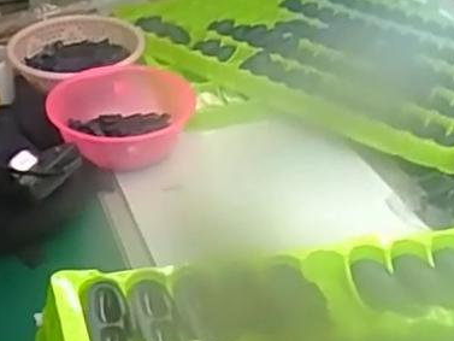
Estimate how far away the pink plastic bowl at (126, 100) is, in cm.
106.4
